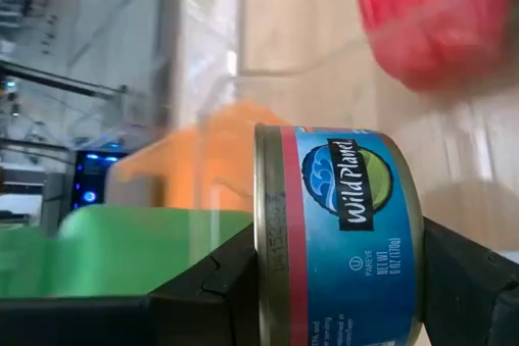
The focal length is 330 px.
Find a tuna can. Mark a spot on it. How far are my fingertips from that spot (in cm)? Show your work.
Where the fingertips would meet: at (335, 223), depth ≈ 11.0 cm
Tuna can: at (333, 233), depth ≈ 7.9 cm
Ahead = object depth − fingertip depth = 7.9 − 11.0 = -3.1 cm
Right of the fingertips ≈ -0.3 cm
Down from the fingertips ≈ -0.3 cm
Straight-line distance = √(ahead² + right² + down²) = √((-3.1)² + (-0.3)² + (-0.3)²) = 3.1 cm
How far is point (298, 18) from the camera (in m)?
0.295
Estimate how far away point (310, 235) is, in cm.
7.9
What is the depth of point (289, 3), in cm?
30.6
